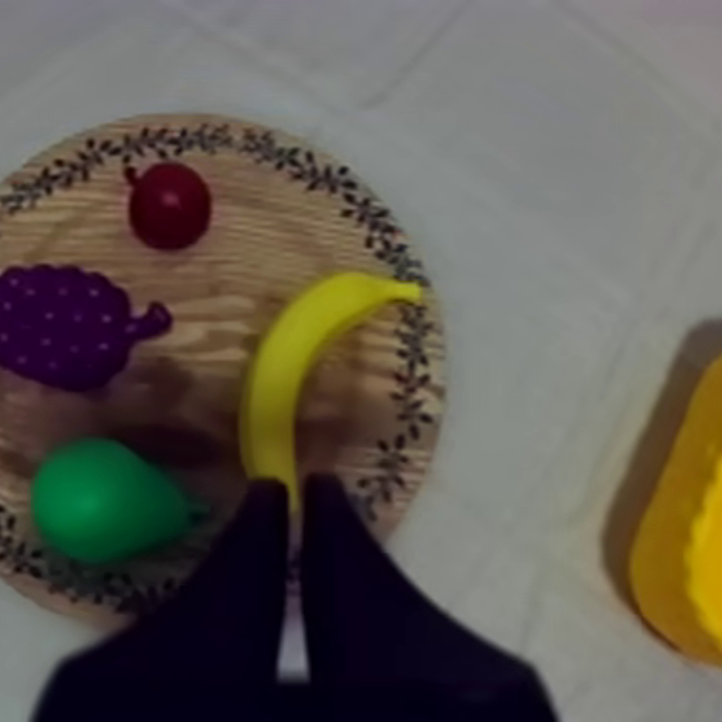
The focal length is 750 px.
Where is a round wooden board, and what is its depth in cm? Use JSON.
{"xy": [306, 227], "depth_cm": 43.2}
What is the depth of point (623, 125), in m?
0.49
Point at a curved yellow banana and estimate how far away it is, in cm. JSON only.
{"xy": [340, 300], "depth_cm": 39.3}
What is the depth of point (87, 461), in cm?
33.7
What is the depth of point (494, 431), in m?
0.43
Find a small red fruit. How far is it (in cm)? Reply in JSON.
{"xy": [171, 202], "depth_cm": 39.0}
